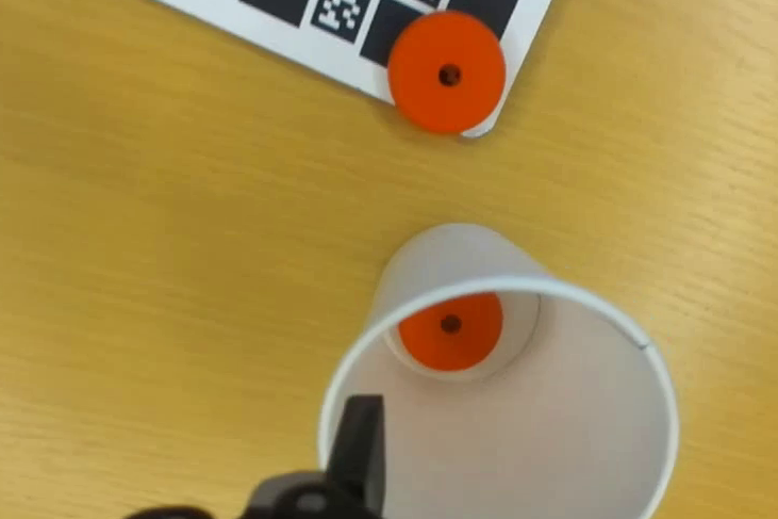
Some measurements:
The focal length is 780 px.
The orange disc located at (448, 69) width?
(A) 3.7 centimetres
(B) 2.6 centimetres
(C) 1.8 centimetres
(A)
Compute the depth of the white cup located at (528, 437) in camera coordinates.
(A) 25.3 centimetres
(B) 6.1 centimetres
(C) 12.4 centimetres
(A)
